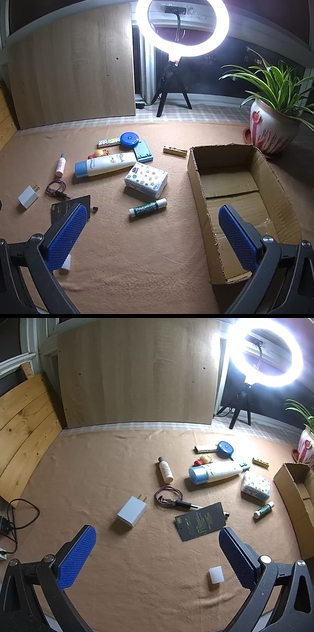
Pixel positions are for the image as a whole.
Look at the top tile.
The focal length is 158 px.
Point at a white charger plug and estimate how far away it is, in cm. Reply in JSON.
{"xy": [28, 193], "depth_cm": 28.3}
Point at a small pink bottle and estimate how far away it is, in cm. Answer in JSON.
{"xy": [61, 165], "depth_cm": 35.1}
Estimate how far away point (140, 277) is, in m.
0.199
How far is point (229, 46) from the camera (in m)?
0.477
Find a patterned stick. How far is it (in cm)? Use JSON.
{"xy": [109, 142], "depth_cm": 42.1}
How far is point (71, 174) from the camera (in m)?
0.354
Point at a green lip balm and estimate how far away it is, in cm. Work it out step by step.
Pixel: (148, 207)
Opposite edges: (129, 213), (167, 202)
Size in pixels = sqrt((167 - 129)^2 + (213 - 202)^2) = 40 px
True size: about 7.1 cm
Depth = focal length * true size / size in pixels = 158 * 7.1 / 40 = 28.0 cm
